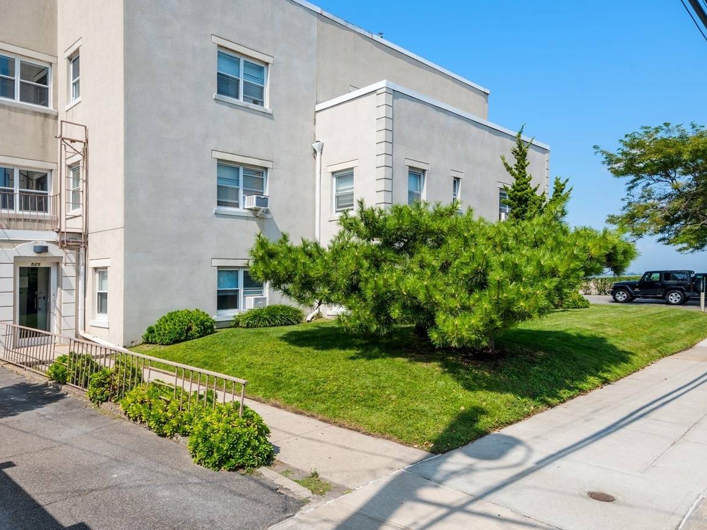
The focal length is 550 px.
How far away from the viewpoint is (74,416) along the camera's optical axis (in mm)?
7696

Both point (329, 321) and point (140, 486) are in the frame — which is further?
point (329, 321)

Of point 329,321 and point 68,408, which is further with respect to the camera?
point 329,321

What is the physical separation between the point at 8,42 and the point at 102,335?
8843 millimetres

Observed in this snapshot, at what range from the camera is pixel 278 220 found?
52.9 feet

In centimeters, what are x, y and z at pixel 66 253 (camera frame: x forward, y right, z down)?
(1421, -786, -32)

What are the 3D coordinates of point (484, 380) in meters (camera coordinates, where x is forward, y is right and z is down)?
(9.21, 2.05, 1.86)

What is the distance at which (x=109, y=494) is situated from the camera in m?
5.08

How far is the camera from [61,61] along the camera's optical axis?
1538 centimetres

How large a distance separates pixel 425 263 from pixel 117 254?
25.9ft

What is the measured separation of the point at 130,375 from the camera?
8.47 m

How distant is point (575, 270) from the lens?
29.3ft

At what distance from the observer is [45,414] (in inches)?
306

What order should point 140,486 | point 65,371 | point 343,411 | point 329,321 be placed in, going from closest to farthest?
point 140,486
point 343,411
point 65,371
point 329,321

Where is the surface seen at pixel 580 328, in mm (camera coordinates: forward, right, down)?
(15787, 6029, 1707)

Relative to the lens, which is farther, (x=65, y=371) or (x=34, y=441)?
(x=65, y=371)

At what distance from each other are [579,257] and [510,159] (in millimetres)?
13384

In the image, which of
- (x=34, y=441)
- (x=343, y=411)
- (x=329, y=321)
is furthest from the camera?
(x=329, y=321)

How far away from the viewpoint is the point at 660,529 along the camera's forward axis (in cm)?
508

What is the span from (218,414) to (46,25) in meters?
14.7

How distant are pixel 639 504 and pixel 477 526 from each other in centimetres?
174

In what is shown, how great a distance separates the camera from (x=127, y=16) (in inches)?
499

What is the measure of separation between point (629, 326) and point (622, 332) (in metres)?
1.39
